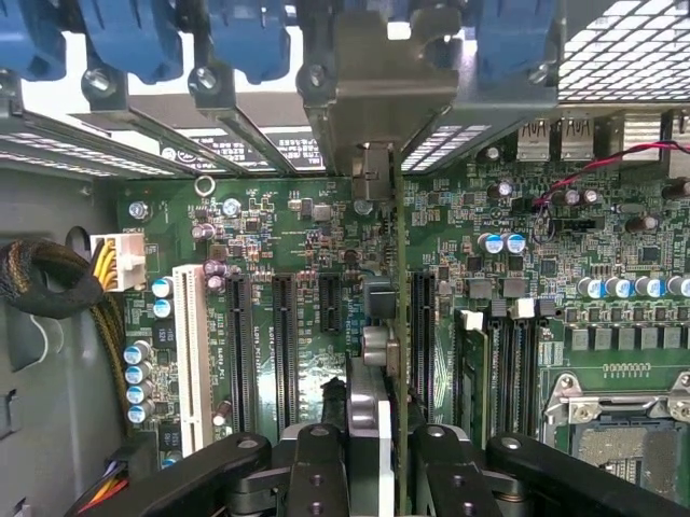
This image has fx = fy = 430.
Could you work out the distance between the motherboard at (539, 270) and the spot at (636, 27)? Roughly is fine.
The distance is about 12 cm.

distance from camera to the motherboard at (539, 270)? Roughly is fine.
About 19 cm.

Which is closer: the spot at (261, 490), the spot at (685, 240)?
I'd say the spot at (261, 490).

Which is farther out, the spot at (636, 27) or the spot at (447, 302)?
The spot at (447, 302) is the more distant one.

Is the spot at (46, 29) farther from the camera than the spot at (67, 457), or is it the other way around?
The spot at (67, 457) lies farther out.

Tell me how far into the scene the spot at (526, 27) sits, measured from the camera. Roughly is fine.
7 cm.

